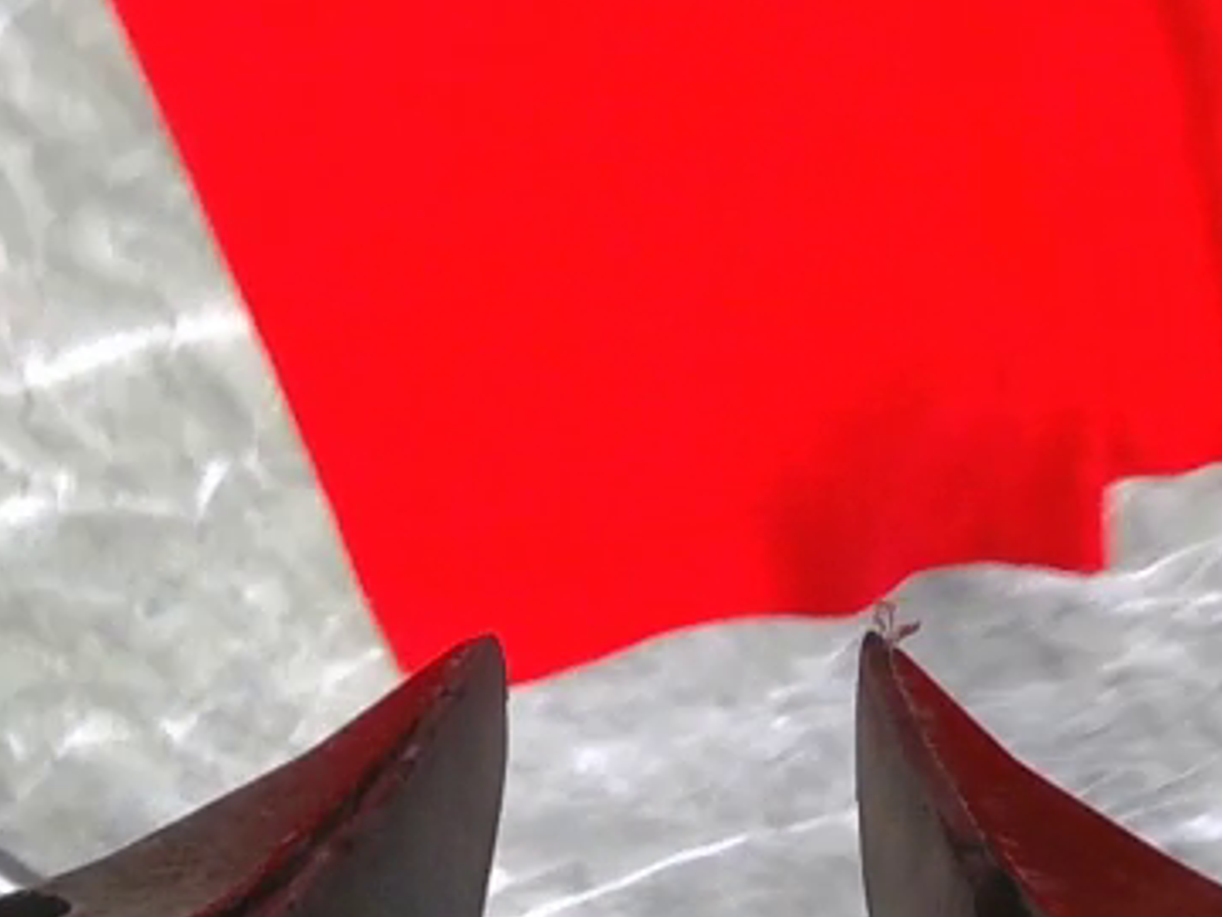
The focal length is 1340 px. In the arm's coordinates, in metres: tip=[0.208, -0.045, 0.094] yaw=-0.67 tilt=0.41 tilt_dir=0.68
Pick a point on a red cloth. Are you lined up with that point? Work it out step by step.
Red cloth: at (775, 144)
Where the gripper would land: (647, 393)
Offset right in the image: about 0.021 m
Offset up in the image: about 0.041 m
Image right, in the arm's axes = (cos(yaw), sin(yaw)) = (cos(-0.67), sin(-0.67)) = (0.784, -0.621)
Image up, in the arm's axes = (-sin(yaw), cos(yaw)) = (0.621, 0.784)
Move = offset right * image right + offset up * image up = 0.021 * (0.784, -0.621) + 0.041 * (0.621, 0.784) = (0.042, 0.019) m
Target = tip + move = (0.208, -0.045) + (0.042, 0.019) = (0.250, -0.026) m
Length of the move = sqrt(0.042^2 + 0.019^2) = 0.046 m
Lined up (within 0.02 m)? 0.046 >= 0.02, so no
